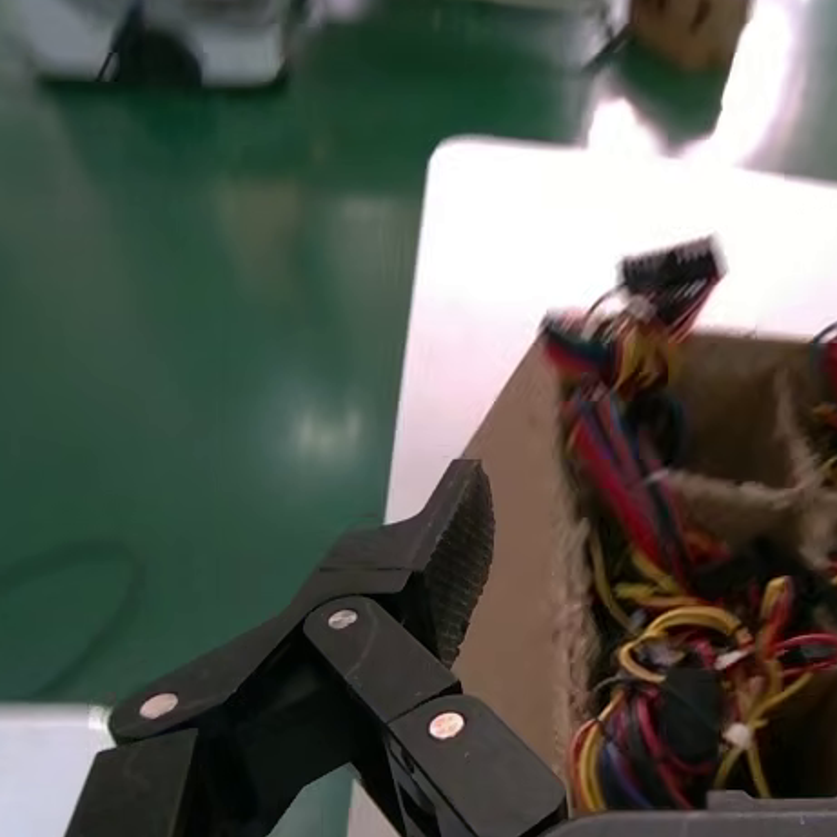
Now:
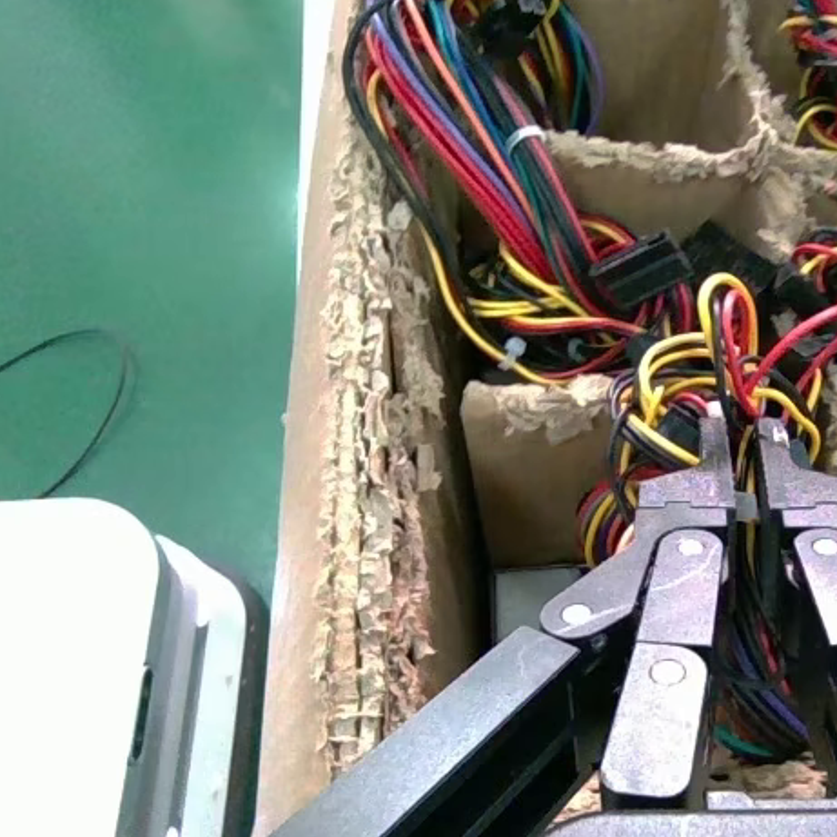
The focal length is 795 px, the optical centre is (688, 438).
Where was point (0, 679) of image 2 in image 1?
out of view
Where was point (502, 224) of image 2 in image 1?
[639, 536]
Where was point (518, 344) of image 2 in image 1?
[641, 614]
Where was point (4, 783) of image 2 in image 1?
out of view
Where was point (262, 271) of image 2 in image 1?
[282, 499]
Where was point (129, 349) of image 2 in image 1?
[142, 563]
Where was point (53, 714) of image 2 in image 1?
out of view
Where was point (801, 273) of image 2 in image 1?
[831, 581]
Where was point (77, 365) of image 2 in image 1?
[87, 575]
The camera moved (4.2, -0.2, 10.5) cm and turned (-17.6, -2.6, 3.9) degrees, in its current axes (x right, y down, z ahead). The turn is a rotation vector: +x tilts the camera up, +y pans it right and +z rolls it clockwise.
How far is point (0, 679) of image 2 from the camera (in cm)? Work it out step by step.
Match in image 1: out of view, so can't triangulate
Depth by eye ≈ 73.5 cm
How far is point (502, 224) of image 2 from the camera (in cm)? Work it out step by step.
Match in image 1: (639, 536)
Lens distortion: small
With the camera's turn undone = (639, 536) rotated by (17.6, 2.6, -3.9) degrees = (674, 292)
Disparity in x = 674 - 502 = 172 px
Pixels from centre = 674 - 688 = -14 px
Depth = (focal length · move right - pixels from centre · move ahead) / disparity = (795 · 4.2 - (-14) · 10.5) / 172 = (3339 - (-147)) / 172 = 3486 / 172 = 20.3 cm
